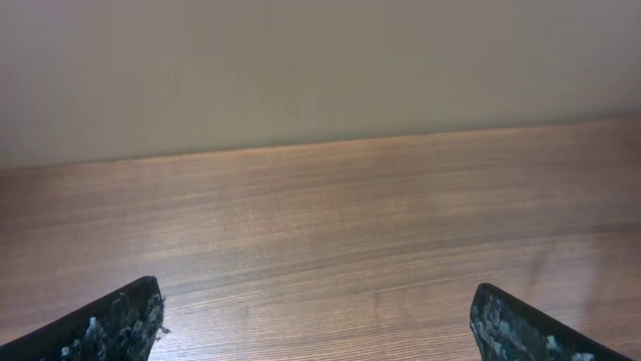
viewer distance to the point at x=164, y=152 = 59 cm
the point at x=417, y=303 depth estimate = 42 cm
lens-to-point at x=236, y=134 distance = 58 cm
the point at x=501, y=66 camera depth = 53 cm
